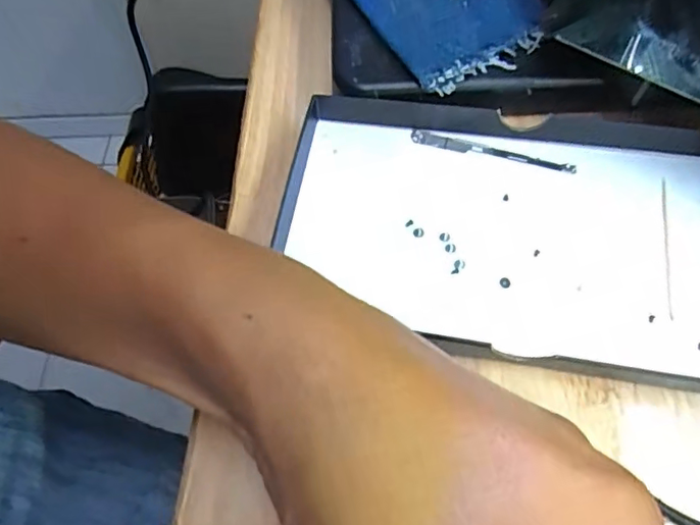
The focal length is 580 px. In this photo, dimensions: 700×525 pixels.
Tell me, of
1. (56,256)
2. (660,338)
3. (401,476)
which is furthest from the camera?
(660,338)

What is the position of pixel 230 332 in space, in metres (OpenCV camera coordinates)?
(-0.027, 0.016, 0.132)

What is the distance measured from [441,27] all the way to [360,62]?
0.038 m

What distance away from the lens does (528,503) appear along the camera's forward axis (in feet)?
0.410

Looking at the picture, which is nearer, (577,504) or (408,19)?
(577,504)

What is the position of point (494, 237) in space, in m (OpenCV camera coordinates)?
(0.055, -0.010, 0.226)

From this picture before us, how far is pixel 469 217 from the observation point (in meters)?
0.230

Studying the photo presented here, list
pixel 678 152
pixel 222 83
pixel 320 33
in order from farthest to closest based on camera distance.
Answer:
pixel 222 83
pixel 320 33
pixel 678 152

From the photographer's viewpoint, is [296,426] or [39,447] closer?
[296,426]

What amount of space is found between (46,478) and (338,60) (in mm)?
259

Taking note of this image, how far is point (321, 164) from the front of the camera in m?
0.246

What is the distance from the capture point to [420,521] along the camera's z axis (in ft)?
0.389

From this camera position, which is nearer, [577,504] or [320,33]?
[577,504]

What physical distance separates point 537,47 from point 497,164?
5.2cm

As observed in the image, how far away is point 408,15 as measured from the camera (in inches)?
9.97

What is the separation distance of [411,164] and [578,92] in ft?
0.249

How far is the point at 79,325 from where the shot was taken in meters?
0.169

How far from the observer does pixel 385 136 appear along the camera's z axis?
0.831 ft

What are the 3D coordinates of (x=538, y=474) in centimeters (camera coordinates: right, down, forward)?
(4.0, 4.5, 12.7)

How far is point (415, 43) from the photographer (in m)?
0.244

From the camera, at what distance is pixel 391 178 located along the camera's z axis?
240 millimetres

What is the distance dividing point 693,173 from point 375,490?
19.6cm
